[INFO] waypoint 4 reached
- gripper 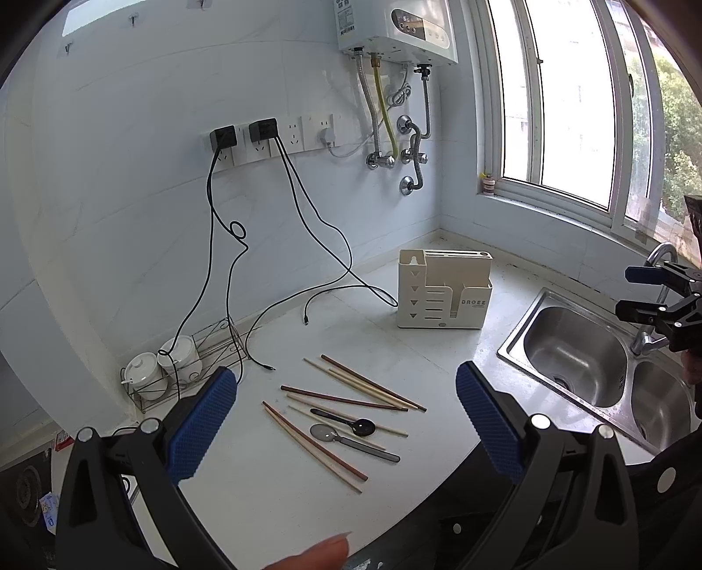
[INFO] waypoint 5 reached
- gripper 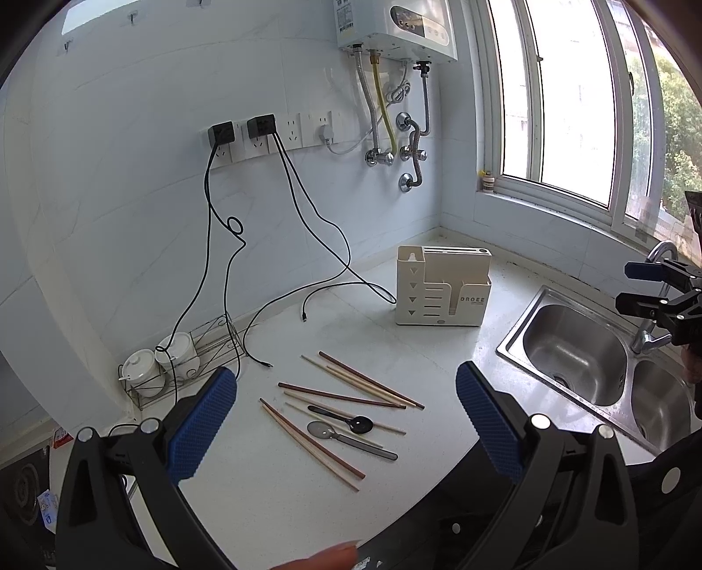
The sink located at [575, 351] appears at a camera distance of 0.59 meters.
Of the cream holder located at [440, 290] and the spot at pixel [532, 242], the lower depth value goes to the cream holder located at [440, 290].
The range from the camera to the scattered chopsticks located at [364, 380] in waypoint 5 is 0.50 meters.
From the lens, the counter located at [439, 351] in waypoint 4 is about 0.56 meters away.
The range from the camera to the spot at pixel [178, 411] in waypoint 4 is 0.07 meters.
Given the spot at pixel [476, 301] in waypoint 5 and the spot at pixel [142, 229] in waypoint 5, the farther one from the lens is the spot at pixel [476, 301] in waypoint 5.
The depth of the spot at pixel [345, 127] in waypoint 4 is 0.61 meters.
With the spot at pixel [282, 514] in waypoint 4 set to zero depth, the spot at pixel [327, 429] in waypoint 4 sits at 0.13 meters.
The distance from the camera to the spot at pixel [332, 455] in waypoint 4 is 0.38 meters.
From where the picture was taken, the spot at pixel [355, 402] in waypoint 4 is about 0.47 meters away.
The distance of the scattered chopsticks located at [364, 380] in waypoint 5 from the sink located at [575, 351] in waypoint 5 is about 0.67 meters.
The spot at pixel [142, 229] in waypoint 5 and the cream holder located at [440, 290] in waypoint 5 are 0.64 meters apart.
